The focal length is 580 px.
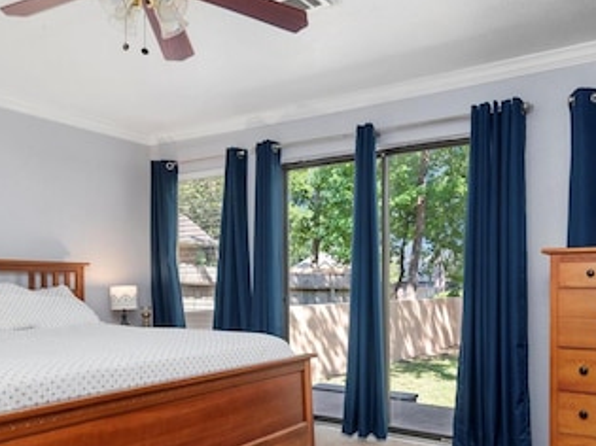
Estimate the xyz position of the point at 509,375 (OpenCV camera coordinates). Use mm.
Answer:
(1298, 937, 3426)

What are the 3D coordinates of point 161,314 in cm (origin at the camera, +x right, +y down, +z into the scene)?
(-124, 85, 526)

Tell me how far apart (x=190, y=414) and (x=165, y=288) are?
8.91 ft

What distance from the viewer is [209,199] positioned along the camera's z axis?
5402 mm

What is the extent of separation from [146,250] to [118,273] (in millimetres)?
382

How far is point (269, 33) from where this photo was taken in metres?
3.27

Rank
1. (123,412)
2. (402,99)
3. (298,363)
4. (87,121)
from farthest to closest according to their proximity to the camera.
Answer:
(87,121)
(402,99)
(298,363)
(123,412)

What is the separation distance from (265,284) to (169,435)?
2153mm

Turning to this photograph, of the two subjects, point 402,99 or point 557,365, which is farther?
point 402,99

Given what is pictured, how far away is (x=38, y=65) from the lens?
149 inches

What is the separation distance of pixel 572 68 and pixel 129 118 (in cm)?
339

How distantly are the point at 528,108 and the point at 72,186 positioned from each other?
351cm

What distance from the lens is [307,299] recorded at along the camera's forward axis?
4.85m

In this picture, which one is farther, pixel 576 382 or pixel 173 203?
pixel 173 203

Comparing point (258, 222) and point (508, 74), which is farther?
point (258, 222)

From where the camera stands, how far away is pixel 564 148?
11.4 feet

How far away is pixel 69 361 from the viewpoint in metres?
2.27

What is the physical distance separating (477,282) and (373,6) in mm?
1756

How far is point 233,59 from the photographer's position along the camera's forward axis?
12.1 feet

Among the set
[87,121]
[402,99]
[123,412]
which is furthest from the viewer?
[87,121]

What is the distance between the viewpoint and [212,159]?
521 cm

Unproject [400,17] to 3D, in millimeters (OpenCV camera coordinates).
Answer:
(532, -1048, 3099)

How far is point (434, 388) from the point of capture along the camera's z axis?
4415 mm
